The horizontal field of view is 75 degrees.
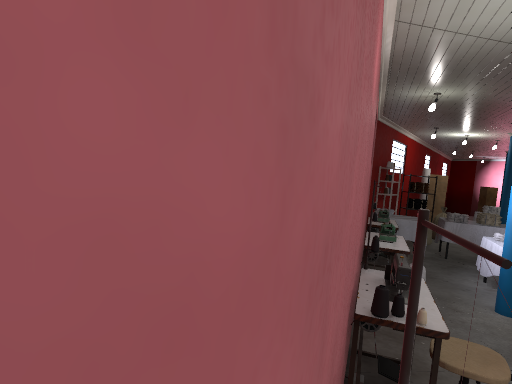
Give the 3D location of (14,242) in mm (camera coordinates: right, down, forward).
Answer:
(-44, 9, 61)

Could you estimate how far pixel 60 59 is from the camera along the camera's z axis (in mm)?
66

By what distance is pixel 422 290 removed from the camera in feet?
8.008

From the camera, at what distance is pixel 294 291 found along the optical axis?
0.319 meters

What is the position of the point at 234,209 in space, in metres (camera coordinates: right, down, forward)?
(-0.010, 0.008, 0.158)

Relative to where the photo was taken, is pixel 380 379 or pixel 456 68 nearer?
pixel 380 379

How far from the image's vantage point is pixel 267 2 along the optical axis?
17.2 centimetres

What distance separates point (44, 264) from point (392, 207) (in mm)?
9768

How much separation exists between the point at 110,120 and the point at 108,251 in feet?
0.106

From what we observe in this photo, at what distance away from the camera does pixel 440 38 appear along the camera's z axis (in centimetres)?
312.4

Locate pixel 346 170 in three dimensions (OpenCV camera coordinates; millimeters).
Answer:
(205, -49, 754)

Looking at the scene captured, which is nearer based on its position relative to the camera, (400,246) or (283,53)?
(283,53)

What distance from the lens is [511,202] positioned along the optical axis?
4.060 m

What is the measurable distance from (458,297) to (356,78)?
4.936 metres

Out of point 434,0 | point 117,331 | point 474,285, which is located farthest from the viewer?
point 474,285

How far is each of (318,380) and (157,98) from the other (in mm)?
676

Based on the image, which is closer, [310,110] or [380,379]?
[310,110]

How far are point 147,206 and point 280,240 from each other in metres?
0.162

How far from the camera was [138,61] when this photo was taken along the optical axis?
0.087 meters

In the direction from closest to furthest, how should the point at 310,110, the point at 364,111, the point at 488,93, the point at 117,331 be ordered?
the point at 117,331, the point at 310,110, the point at 364,111, the point at 488,93

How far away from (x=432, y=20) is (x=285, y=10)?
3.253 metres

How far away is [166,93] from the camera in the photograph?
9.9 centimetres

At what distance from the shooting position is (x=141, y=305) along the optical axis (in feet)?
0.323
